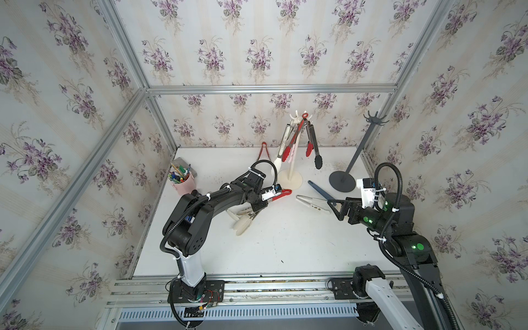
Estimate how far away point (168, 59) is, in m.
0.88
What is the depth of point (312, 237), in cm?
87.7
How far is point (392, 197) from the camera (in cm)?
52.3
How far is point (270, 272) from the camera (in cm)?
79.1
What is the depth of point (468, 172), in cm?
67.7
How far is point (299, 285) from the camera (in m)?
0.76
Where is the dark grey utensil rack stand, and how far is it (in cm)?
(337, 179), 110.4 cm
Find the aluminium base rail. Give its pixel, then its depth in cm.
(305, 296), 73.9 cm
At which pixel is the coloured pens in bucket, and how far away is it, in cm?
(179, 174), 97.8 cm
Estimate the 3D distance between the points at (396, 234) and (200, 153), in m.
1.06
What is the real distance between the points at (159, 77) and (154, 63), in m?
0.06
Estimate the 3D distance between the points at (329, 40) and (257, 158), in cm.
66.5
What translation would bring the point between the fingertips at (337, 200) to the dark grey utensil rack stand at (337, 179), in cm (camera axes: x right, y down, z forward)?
14.6, -4.4, 40.2
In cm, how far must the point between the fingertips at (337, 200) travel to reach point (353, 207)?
10.2
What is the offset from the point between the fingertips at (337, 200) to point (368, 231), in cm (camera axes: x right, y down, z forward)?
5.8, 7.7, -10.1
